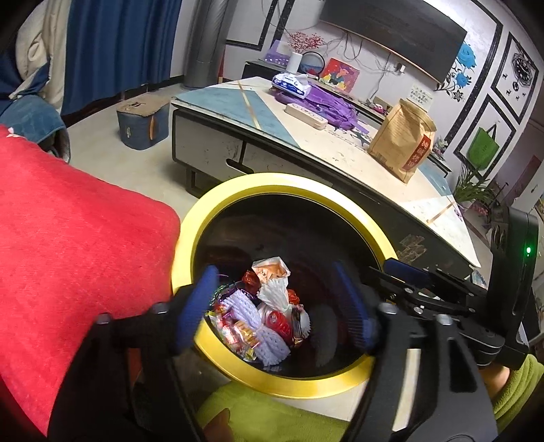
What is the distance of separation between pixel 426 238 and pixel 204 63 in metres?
2.241

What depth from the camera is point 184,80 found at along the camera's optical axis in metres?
1.744

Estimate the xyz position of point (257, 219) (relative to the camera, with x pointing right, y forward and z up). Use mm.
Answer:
(-21, 308, -4)

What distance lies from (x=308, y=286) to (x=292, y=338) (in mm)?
108

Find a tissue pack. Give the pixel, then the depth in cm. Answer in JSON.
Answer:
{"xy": [293, 81], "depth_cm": 75.0}

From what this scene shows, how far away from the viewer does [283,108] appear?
28.93 inches

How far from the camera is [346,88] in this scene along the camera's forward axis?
153.9 centimetres

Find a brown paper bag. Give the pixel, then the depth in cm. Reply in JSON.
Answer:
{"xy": [404, 139], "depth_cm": 54.7}

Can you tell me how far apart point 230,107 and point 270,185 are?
1.592 feet

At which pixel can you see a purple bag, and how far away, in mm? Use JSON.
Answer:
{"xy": [330, 102], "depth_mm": 805}

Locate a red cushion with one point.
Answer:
(68,238)

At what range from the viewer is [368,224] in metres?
0.277

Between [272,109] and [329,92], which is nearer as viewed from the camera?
[272,109]

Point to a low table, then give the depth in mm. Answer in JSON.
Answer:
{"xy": [305, 136], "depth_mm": 609}

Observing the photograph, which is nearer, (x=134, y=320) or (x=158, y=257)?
(x=134, y=320)

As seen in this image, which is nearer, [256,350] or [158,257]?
[158,257]

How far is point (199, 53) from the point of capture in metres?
1.490

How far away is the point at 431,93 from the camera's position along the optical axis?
1.219m

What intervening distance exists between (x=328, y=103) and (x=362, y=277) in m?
0.853

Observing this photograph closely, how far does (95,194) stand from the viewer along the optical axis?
0.391 ft

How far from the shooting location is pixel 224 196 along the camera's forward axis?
23.8cm

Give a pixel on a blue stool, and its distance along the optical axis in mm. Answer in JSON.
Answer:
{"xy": [142, 119], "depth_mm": 859}

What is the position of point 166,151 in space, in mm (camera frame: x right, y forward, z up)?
(-595, 1039, 365)
